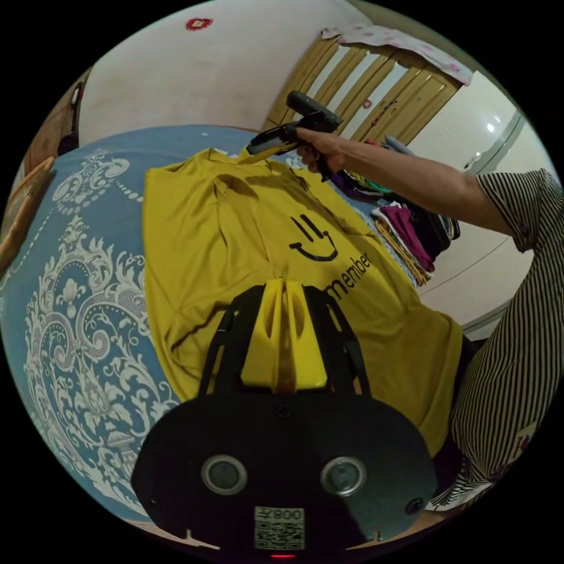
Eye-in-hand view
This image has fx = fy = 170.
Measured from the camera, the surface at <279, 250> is 0.369 meters away.
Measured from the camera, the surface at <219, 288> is 0.255 meters away.
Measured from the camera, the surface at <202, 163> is 0.396 meters away.
